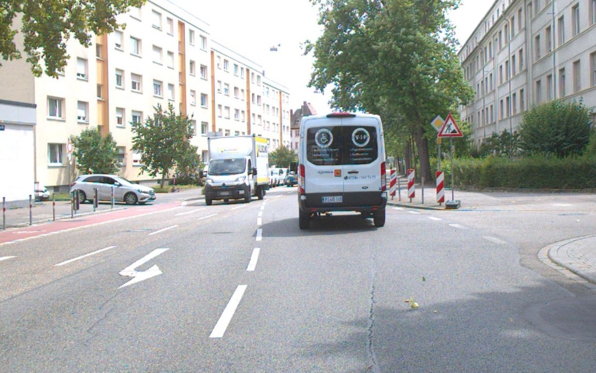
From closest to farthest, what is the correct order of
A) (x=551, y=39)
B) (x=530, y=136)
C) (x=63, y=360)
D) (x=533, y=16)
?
(x=63, y=360) < (x=530, y=136) < (x=551, y=39) < (x=533, y=16)

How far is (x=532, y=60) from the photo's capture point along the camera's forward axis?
5959 centimetres

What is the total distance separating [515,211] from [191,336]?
16621mm

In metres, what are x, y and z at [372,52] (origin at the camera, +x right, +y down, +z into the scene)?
(5.05, -8.61, 54.11)

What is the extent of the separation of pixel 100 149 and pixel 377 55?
63.1 ft

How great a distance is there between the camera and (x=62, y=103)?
51953 millimetres

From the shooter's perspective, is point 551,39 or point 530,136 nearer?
point 530,136

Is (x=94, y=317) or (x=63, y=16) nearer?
(x=94, y=317)

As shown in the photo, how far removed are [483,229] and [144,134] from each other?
4621 centimetres

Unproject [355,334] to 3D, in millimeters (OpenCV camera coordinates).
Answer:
(520, 1263, 7267)

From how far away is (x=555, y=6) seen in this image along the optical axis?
4917cm

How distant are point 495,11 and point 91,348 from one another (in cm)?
7525

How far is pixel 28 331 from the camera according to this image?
7620 mm

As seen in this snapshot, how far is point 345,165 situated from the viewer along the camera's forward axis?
1737 centimetres

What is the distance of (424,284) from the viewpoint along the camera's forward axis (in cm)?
994

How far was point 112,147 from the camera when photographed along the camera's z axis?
5310 centimetres

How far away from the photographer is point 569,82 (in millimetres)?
46627

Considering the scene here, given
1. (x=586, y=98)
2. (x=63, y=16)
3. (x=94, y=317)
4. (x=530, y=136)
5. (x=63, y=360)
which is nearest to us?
(x=63, y=360)

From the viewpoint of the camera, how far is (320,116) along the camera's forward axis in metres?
17.5

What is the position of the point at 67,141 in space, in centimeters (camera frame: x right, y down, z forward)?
(-1466, -274, 5207)

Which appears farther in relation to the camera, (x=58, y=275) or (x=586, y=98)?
(x=586, y=98)

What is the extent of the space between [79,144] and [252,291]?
44.3 metres

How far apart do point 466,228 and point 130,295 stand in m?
9.56
